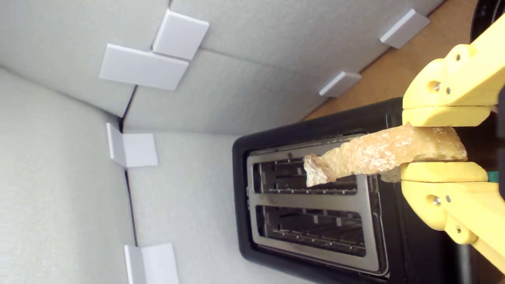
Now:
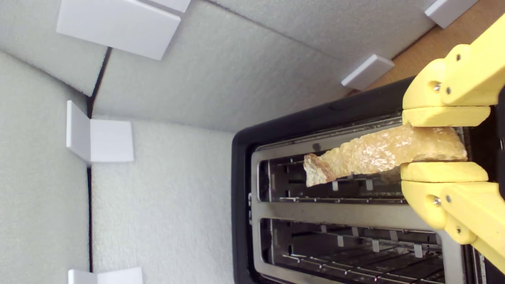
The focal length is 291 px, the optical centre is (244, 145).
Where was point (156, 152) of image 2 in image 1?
[173, 156]
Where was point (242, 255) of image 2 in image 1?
[243, 232]
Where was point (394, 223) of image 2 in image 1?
[334, 206]
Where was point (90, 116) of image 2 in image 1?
[122, 132]
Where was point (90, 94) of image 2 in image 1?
[121, 116]
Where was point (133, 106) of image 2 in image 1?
[154, 122]
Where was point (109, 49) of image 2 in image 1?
[137, 85]
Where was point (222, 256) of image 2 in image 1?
[229, 233]
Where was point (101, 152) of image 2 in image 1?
[134, 159]
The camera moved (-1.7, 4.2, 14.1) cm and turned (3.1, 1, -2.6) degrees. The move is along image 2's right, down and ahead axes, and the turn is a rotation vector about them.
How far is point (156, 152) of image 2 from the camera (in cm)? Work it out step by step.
Match in image 1: (173, 156)
Lens distortion: small
Corrected for the turn = (173, 156) rotated by (-3.1, -1, 2.6) degrees = (167, 169)
Parallax in y = 169 − 152 = 17 px
Pixels from centre = 169 − 145 = 24 px
Depth = (focal length × move down − pixels from centre × move ahead) / parallax = (291 × 4.2 − 24 × 14.1) / 17 = (1222.2 − 338.4) / 17 = 883.8 / 17 = 52.0 cm
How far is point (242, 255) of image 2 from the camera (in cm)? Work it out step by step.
Match in image 1: (243, 232)
Lens distortion: small
Corrected for the turn = (243, 232) rotated by (-3.1, -1, 2.6) degrees = (233, 249)
Parallax in x = 233 − 242 = -9 px, too small to triangulate
Estimated depth ≈ 39.8 cm
